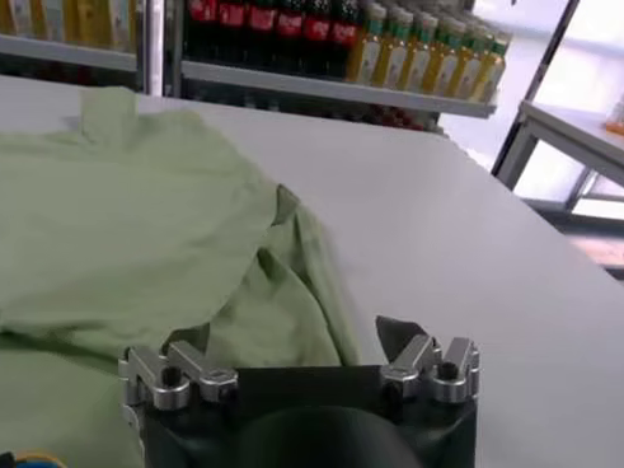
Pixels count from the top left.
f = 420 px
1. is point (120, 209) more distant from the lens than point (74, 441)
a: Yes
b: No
a
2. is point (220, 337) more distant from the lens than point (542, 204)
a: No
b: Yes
a
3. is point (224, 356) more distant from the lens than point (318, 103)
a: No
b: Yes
a
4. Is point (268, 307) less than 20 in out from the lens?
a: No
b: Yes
b
